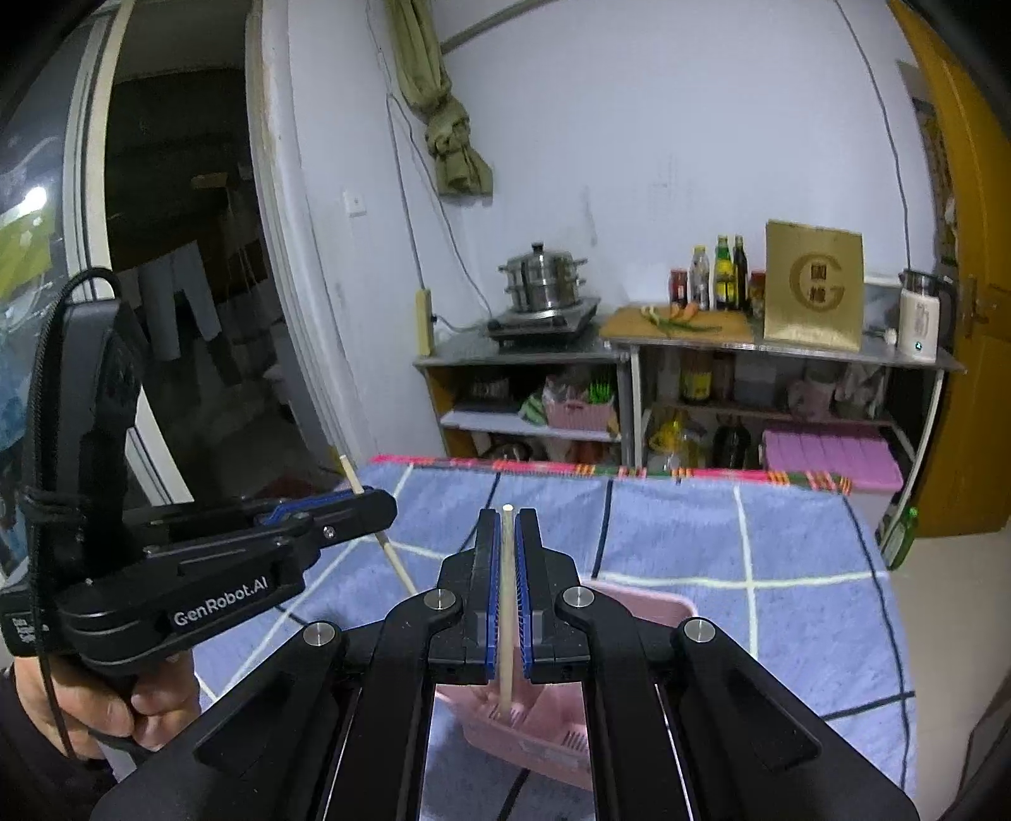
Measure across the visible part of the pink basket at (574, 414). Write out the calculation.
Actual span ≈ 20.7 cm
Edge pixels: (547, 417), (611, 414)
Span in the image = sqrt((611 - 547)^2 + (417 - 414)^2) = 64 px
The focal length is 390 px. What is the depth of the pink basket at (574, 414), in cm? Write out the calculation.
Depth = focal length * actual span / span in the image = 390 * 20.7 / 64 = 126.1 cm
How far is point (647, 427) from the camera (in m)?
1.281
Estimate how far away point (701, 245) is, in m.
1.146
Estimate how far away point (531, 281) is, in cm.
119.2
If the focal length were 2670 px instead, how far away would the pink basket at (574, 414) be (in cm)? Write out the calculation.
Depth = focal length * actual span / span in the image = 2670 * 20.7 / 64 = 863.6 cm
